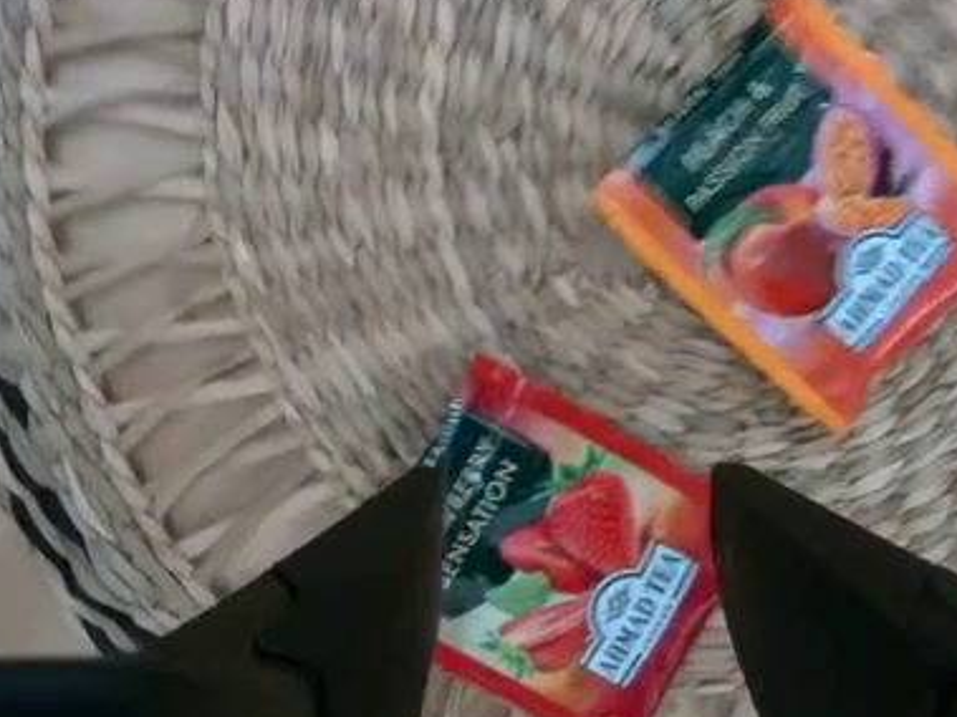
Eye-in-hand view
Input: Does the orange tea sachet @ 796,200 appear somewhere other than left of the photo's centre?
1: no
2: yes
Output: 2
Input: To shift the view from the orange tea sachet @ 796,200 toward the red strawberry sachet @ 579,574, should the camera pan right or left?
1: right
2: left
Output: 2
